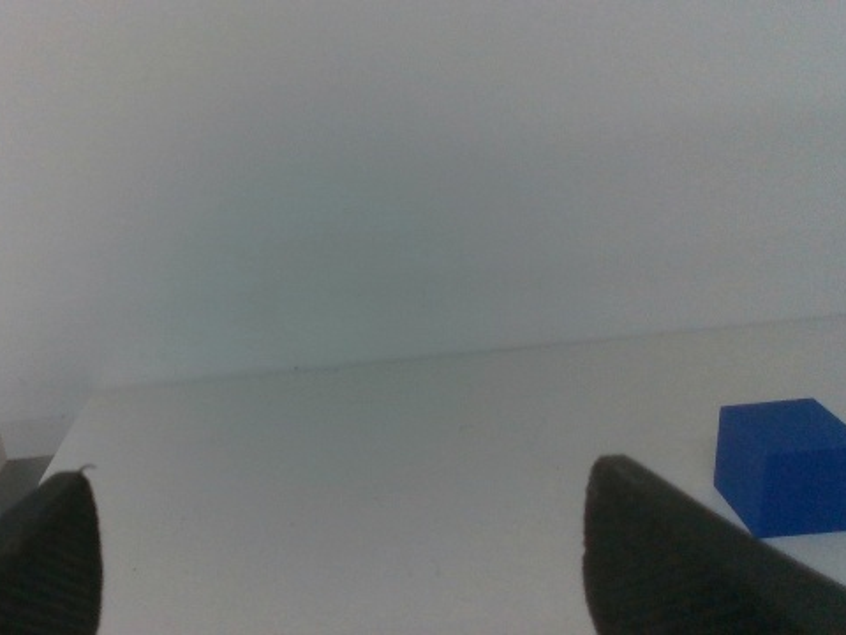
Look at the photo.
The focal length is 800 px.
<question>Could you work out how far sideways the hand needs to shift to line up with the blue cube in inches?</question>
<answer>8.9 inches right</answer>
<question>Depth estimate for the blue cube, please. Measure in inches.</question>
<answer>about 15.3 inches</answer>
